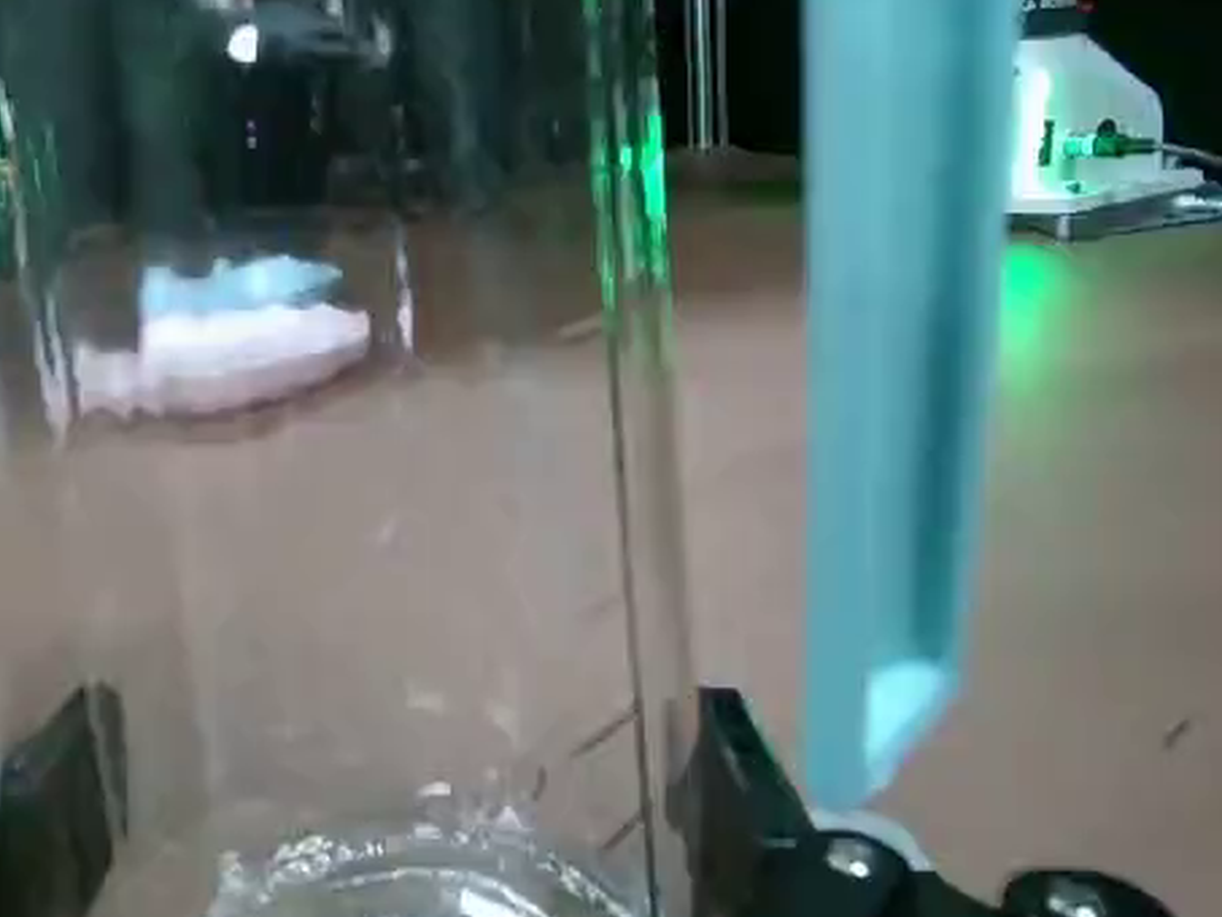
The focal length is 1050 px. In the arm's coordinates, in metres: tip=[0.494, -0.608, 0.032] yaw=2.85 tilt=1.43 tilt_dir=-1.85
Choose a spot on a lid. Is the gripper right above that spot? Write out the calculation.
Lid: at (905, 217)
Where the gripper would land: (425, 894)
Error right in the image ~ 0.056 m
Error up in the image ~ -0.045 m, after correcting for the viewing angle (in raw pixels, the point is above the landing spot)
Image right, in the arm's axes = (cos(yaw), sin(yaw)) = (cos(2.85), sin(2.85)) = (-0.958, 0.287)
Image up, in the arm's axes = (-sin(yaw), cos(yaw)) = (-0.287, -0.958)
Move = error right * image right + error up * image up = 0.056 * (-0.958, 0.287) + (-0.045) * (-0.287, -0.958) = (-0.041, 0.059) m
New position = tip + move = (0.494, -0.608) + (-0.041, 0.059) = (0.453, -0.549) m
Length of the move = sqrt((-0.041)**2 + 0.059**2) = 0.072 m
Lined up (within 0.02 m)? 0.072 >= 0.02, so no
